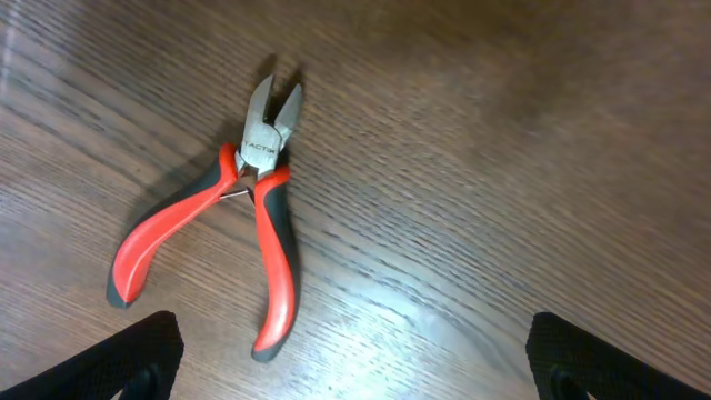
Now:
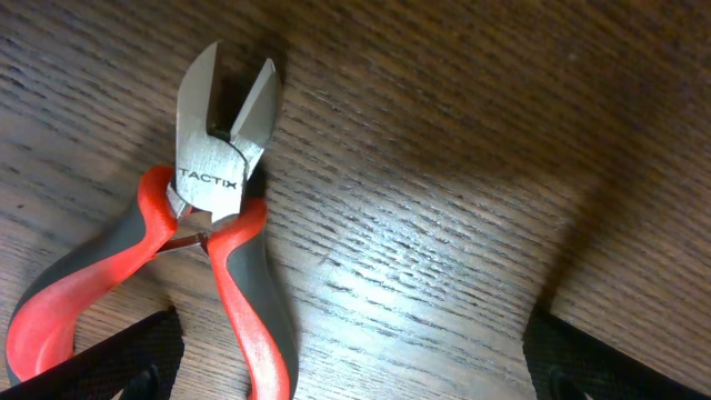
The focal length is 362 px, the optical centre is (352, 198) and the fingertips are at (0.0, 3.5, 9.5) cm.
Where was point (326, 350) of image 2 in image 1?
[321, 288]
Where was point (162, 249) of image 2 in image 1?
[225, 194]
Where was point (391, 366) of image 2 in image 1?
[367, 303]
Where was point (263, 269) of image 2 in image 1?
[284, 211]
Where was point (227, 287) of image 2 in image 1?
[261, 215]
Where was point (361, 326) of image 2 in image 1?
[344, 266]
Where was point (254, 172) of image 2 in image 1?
[284, 147]
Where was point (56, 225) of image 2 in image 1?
[157, 184]
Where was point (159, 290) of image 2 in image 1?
[212, 233]
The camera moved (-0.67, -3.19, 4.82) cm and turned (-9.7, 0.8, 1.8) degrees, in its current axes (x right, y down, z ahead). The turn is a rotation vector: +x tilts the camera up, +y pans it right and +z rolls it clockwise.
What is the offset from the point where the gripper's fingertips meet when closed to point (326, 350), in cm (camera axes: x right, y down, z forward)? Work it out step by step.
Same point in image 1: (321, 288)
Lens distortion: small
Corrected for the turn = (321, 288) rotated by (9.7, -0.8, -1.8) degrees = (319, 226)
Disparity in y = 226 - 350 = -124 px
Pixels from centre = 226 - 198 = 28 px
Depth = (focal length * move down - pixels from centre * move ahead) / disparity = (362 * (-3.19) - 28 * 4.82) / (-124) = (-1154.78 - 134.96) / (-124) = -1289.74 / (-124) = 10.4 cm
Right of the camera = (x - centre x) * depth / focal length = (326 - 352) * 10.4 / 362 = -0.7 cm
Down from the camera = (y - centre y) * depth / focal length = (350 - 198) * 10.4 / 362 = 4.4 cm
From the fingertips = (right, down, depth) - fingertips = (-0.7, 4.4, 10.4) - (0.0, 3.5, 9.5) = (-0.7, 0.9, 0.9) cm
Is that point where the fingertips would close? maybe
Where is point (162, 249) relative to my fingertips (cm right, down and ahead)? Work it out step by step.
Same point in image 1: (225, 194)
Lens distortion: small
Corrected for the turn = (225, 194) rotated by (9.7, -0.8, -1.8) degrees = (216, 136)
Disparity in y = 136 - 249 = -113 px
Pixels from centre = 136 - 198 = -62 px
Depth = (focal length * move down - pixels from centre * move ahead) / disparity = (362 * (-3.19) - (-62) * 4.82) / (-113) = (-1154.78 - (-298.84)) / (-113) = -855.94 / (-113) = 7.6 cm
Right of the camera = (x - centre x) * depth / focal length = (162 - 352) * 7.6 / 362 = -4.0 cm
Down from the camera = (y - centre y) * depth / focal length = (249 - 198) * 7.6 / 362 = 1.1 cm
From the fingertips = (right, down, depth) - fingertips = (-4.0, 1.1, 7.6) - (0.0, 3.5, 9.5) = (-4.0, -2.4, -1.9) cm
Is that point where the fingertips would close? no
